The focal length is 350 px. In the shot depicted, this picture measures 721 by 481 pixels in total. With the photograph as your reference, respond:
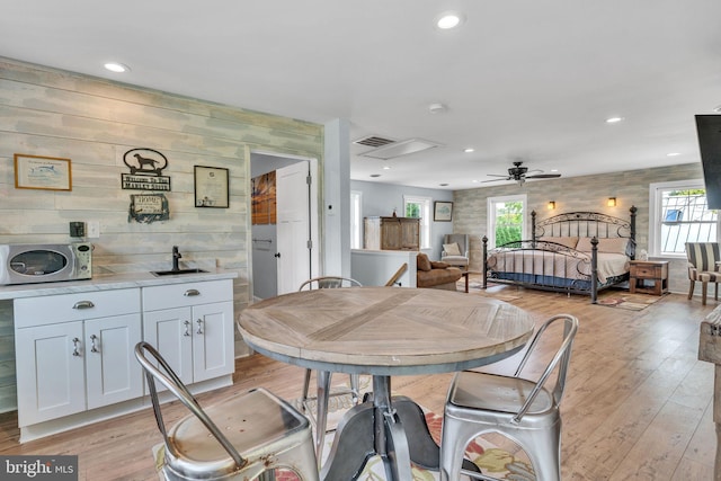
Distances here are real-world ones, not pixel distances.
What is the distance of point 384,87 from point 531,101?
1.39m

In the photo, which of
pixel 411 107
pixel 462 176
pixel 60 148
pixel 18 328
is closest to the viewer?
pixel 18 328

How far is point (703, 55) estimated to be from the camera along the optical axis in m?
2.34

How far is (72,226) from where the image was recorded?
2514 mm

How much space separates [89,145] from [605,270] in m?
7.21

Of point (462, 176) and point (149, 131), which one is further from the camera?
point (462, 176)

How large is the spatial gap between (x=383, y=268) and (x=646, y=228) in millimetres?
5726

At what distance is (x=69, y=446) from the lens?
2025 millimetres

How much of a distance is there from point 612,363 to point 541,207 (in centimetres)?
592

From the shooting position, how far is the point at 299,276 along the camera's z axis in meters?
4.05

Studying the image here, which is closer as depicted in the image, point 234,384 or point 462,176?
point 234,384

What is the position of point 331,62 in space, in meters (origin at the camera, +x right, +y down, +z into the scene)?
(-0.20, -1.23, 2.44)

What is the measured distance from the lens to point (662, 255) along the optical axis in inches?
263

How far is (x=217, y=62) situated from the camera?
2426 millimetres

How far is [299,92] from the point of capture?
2.94 meters

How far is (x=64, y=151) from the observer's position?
8.33ft

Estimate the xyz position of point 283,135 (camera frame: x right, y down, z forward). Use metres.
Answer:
(-0.78, -1.06, 3.59)

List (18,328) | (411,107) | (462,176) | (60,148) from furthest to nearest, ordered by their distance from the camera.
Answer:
(462,176), (411,107), (60,148), (18,328)

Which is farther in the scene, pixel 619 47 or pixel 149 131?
pixel 149 131

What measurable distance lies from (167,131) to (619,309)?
6217 mm

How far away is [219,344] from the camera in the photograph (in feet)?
8.89

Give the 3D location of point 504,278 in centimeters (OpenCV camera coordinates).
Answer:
(291, 78, 717)

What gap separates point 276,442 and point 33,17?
2.50 metres
